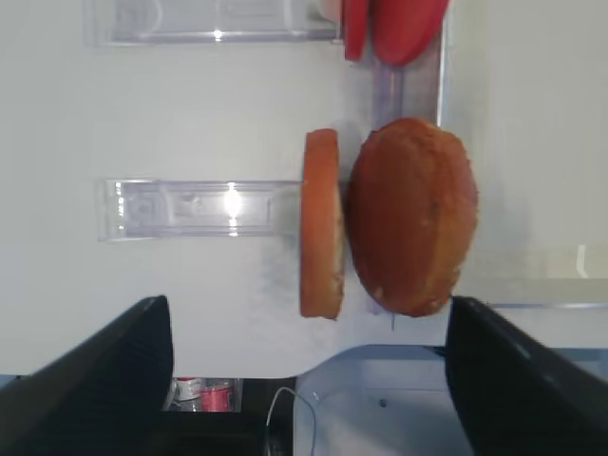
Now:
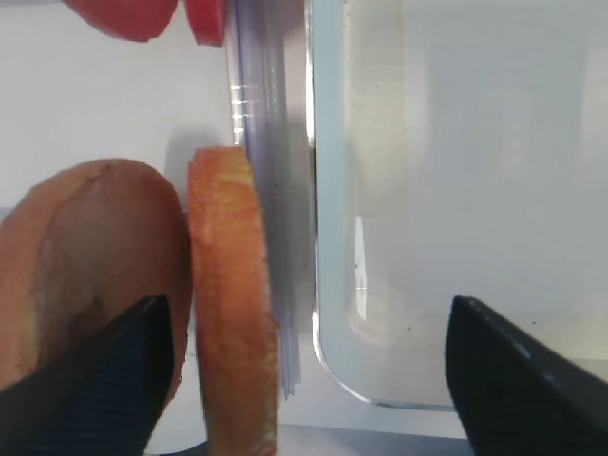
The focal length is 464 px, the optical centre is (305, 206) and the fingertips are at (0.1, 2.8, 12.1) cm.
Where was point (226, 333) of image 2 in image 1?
[457, 192]
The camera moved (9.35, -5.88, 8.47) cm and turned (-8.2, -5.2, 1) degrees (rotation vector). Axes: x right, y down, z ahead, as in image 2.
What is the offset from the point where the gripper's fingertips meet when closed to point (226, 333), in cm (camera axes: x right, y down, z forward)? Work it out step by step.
Match in image 1: (457, 192)
Lens distortion: small
Without the rotation = (457, 192) rotated by (8.2, 5.2, -1) degrees = (507, 120)
Parallax in x = 507 - 226 = 281 px
Pixels from centre = 507 - 305 = 202 px
Depth = (focal length * move right - pixels from centre * move ahead) / parallax = (464 * 9.35 - 202 * 8.47) / 281 = (4338.4 - 1710.94) / 281 = 2627.46 / 281 = 9.4 cm
Right of the camera = (x - centre x) * depth / focal length = (226 - 305) * 9.4 / 464 = -1.6 cm
Down from the camera = (y - centre y) * depth / focal length = (333 - 206) * 9.4 / 464 = 2.6 cm
From the fingertips = (right, down, depth) - fingertips = (-1.6, 2.6, 9.4) - (0.1, 2.8, 12.1) = (-1.7, -0.2, -2.7) cm
Between the fingers? maybe
